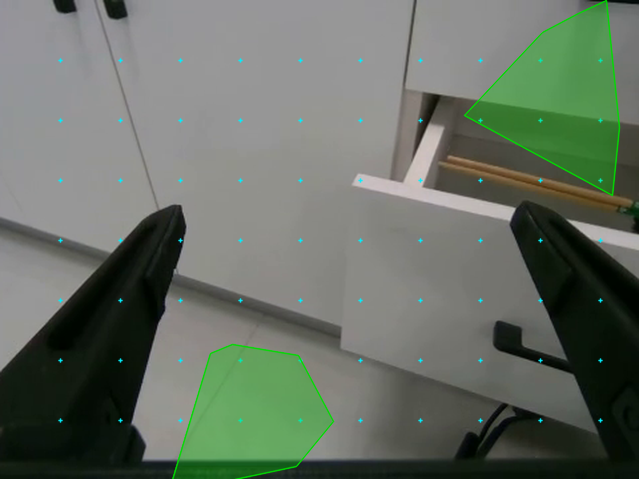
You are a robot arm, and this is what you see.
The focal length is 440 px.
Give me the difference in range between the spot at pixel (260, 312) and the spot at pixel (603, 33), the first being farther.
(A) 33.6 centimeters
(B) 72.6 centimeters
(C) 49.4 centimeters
C
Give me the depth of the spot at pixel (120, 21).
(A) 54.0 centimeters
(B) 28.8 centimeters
A
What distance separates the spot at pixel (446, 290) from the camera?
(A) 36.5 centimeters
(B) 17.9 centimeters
A
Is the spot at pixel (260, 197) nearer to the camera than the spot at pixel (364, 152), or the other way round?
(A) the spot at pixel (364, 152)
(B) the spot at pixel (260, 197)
A
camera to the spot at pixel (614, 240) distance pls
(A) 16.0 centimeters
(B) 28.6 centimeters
B
